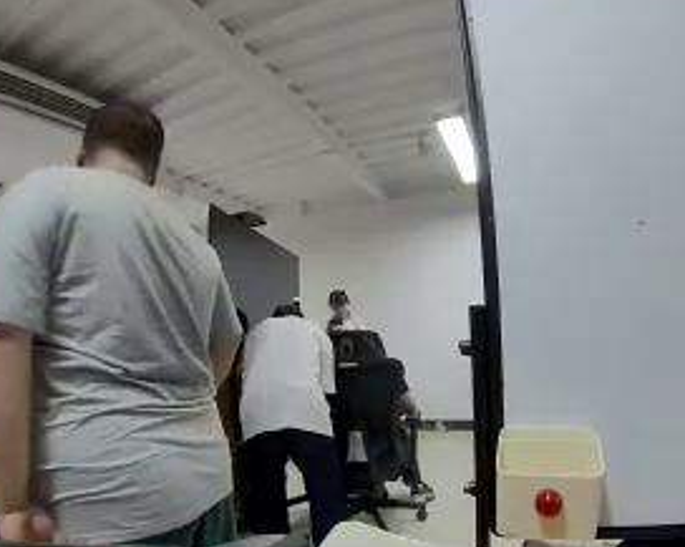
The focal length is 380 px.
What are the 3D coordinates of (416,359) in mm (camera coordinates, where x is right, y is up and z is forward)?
(733, -851, 3671)

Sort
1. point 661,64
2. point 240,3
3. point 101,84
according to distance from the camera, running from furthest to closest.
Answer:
point 101,84, point 240,3, point 661,64

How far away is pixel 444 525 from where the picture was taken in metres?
1.839

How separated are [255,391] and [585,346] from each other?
1305 millimetres

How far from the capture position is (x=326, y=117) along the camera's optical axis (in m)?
3.133

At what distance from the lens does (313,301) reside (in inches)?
165.66

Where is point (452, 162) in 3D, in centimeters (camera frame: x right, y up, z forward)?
(108.1, 115.3, 376.0)

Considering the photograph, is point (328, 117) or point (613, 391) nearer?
point (613, 391)

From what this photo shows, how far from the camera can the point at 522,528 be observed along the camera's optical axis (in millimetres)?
328

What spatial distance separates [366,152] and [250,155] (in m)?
1.083

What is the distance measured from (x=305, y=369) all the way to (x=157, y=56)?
87.35 inches

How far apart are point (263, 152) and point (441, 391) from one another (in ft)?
9.403

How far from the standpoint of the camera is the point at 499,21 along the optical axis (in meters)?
0.526

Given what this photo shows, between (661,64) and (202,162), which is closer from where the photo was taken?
(661,64)

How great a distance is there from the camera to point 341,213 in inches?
168.38

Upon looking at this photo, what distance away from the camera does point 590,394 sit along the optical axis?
1.312 ft

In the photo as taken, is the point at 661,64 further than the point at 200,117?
No

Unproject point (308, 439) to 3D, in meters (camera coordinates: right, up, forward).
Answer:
(-0.147, -0.640, 1.400)

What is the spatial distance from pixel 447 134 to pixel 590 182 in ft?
8.472

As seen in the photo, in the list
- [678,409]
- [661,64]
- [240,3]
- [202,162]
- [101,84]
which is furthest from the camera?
[202,162]

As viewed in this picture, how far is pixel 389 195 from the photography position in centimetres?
411.2

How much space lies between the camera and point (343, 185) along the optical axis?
420.6 cm

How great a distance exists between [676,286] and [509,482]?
0.327 meters
